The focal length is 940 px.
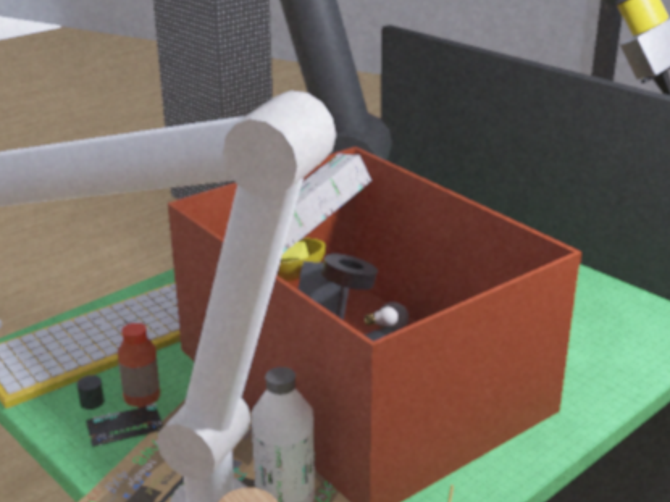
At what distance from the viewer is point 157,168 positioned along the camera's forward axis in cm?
76.4

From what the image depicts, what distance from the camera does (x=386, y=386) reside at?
924 millimetres

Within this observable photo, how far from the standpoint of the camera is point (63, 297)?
2824mm

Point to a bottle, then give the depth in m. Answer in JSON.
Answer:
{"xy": [138, 367], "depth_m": 1.134}

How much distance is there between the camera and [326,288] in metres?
1.133

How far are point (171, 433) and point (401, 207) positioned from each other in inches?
20.15

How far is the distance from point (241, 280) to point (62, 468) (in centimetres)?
42.0

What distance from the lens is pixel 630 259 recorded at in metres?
1.404

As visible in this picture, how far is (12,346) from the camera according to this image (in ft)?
4.105

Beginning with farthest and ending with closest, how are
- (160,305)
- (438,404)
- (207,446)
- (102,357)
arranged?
1. (160,305)
2. (102,357)
3. (438,404)
4. (207,446)

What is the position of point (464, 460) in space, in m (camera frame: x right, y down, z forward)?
(0.145, 0.235, 1.060)

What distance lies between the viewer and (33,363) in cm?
121.5

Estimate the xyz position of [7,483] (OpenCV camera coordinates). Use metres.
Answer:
(-0.736, 0.522, 2.110)

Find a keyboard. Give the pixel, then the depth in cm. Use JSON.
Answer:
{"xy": [76, 347], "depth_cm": 124.7}

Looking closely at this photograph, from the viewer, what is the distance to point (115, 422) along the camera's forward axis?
113.3 cm

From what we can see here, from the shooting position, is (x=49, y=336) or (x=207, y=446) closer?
(x=207, y=446)

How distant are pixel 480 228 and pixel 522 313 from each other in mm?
172

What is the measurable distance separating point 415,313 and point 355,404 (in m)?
0.396

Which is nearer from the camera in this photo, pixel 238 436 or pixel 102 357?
pixel 238 436
